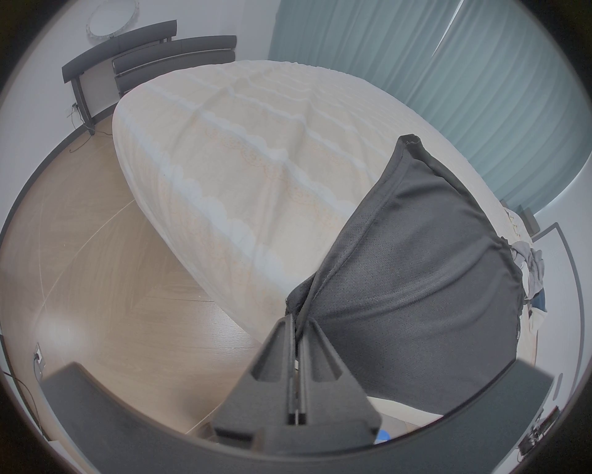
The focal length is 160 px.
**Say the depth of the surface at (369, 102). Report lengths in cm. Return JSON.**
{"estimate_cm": 36.6}

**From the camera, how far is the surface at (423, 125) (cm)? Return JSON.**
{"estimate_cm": 54.2}

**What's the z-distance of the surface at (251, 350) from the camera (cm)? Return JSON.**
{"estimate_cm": 40.4}

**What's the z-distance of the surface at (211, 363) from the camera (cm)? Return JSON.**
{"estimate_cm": 35.8}

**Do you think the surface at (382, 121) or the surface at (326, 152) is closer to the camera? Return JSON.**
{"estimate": "surface at (326, 152)"}

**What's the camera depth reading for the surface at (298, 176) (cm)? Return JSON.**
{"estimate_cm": 13.4}

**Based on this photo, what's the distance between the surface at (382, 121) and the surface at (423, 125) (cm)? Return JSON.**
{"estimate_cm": 55.8}

